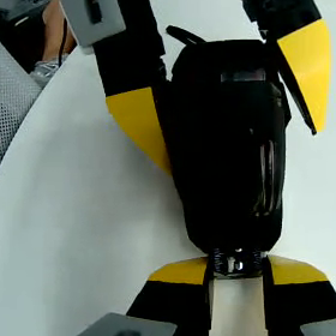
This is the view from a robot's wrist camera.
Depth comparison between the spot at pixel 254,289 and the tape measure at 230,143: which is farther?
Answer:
spot at pixel 254,289
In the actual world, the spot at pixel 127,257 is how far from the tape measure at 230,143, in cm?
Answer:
9
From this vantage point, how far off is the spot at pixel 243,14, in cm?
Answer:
27
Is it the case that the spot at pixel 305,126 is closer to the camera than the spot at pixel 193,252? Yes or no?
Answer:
No.
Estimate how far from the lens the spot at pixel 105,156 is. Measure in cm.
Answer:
19
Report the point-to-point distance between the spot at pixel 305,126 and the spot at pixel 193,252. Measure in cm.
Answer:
12
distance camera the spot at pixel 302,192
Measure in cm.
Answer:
14
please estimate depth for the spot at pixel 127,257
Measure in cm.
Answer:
14
